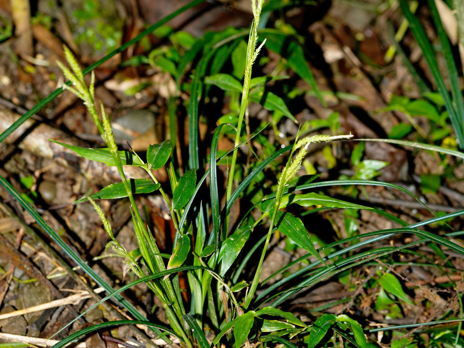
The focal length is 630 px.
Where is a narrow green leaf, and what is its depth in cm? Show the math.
Pixel: (104, 155)
Endpoints: (49, 139), (143, 163)
Apparent size = √((143 − 49)² + (163 − 139)²) = 97 px
Physical size ≈ 5.7 cm
Distance from the camera = focal length × physical size / apparent size = 630 × 5.7 / 97 = 37.0 cm
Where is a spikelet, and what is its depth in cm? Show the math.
Pixel: (304, 150)
Endpoints: (282, 172), (351, 133)
Apparent size = √((351 − 282)² + (172 − 133)²) = 79 px
Physical size ≈ 4.3 cm
Distance from the camera = focal length × physical size / apparent size = 630 × 4.3 / 79 = 34.3 cm
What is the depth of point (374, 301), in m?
0.495
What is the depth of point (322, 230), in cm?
52.5
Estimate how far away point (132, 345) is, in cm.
45.6
